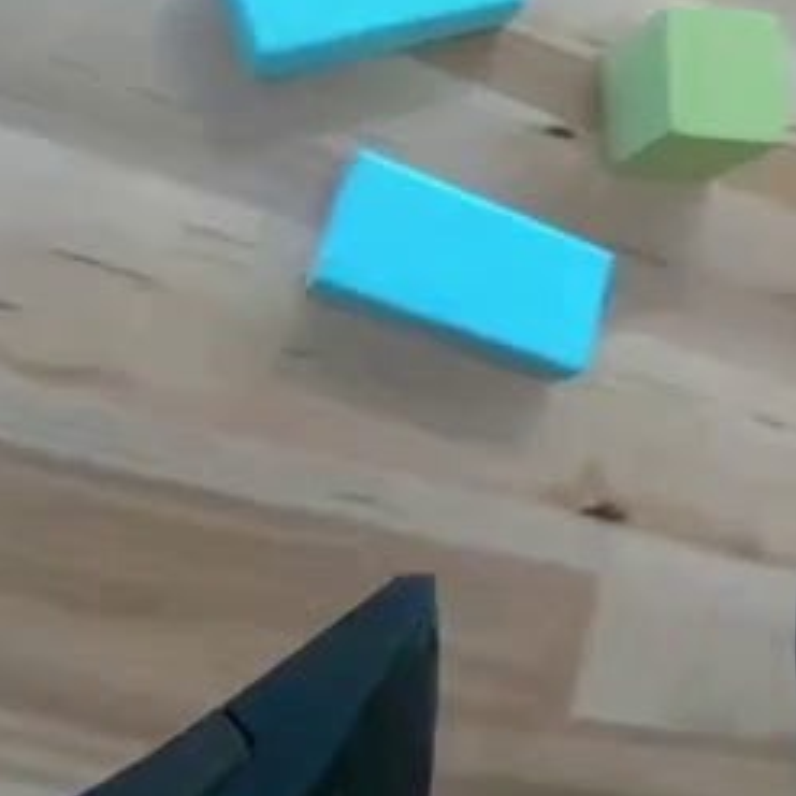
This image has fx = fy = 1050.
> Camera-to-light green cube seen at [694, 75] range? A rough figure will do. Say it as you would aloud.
nine inches
